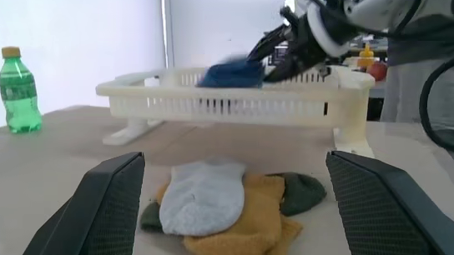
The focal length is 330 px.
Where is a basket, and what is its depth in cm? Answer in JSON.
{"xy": [313, 100], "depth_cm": 37.7}
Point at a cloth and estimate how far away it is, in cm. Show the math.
Position in the image: (201, 204)
Edge pixels: (163, 196), (243, 196)
Size in pixels = 243 - 163 = 80 px
Physical size: about 7.5 cm
Depth = focal length * physical size / size in pixels = 330 * 7.5 / 80 = 30.9 cm
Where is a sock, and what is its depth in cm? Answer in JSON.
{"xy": [255, 233], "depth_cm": 25.5}
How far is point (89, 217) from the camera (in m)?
0.06
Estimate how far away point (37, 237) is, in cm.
6.2
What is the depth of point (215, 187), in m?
0.32
